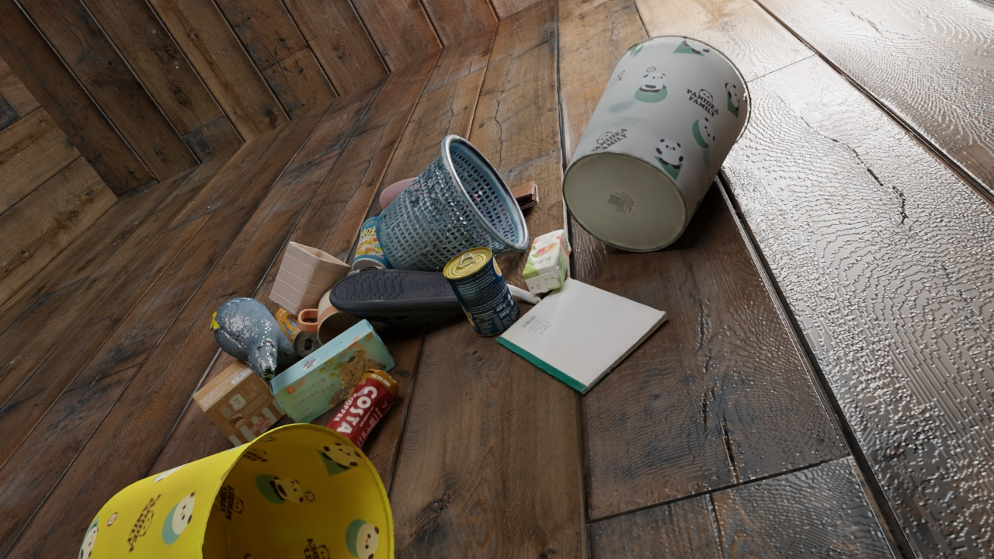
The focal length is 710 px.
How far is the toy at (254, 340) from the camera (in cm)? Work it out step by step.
Endpoints: (223, 302), (280, 372)
Actual size ≈ 14.5 cm
Apparent size = sqrt((280 - 223)^2 + (372 - 302)^2) = 90 px
Depth = focal length * actual size / apparent size = 710 * 14.5 / 90 = 114.4 cm
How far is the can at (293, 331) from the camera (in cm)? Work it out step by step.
Endpoints: (281, 307), (310, 353)
Actual size ≈ 9.7 cm
Apparent size = sqrt((310 - 281)^2 + (353 - 307)^2) = 54 px
Depth = focal length * actual size / apparent size = 710 * 9.7 / 54 = 127.5 cm
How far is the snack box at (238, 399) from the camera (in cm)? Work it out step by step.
Endpoints: (217, 375), (265, 431)
Actual size ≈ 11.5 cm
Apparent size = sqrt((265 - 217)^2 + (431 - 375)^2) = 74 px
Depth = focal length * actual size / apparent size = 710 * 11.5 / 74 = 110.3 cm
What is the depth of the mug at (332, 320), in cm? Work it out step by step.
Endpoints: (297, 322), (360, 319)
Actual size ≈ 10.5 cm
Apparent size = sqrt((360 - 297)^2 + (322 - 319)^2) = 63 px
Depth = focal length * actual size / apparent size = 710 * 10.5 / 63 = 118.3 cm
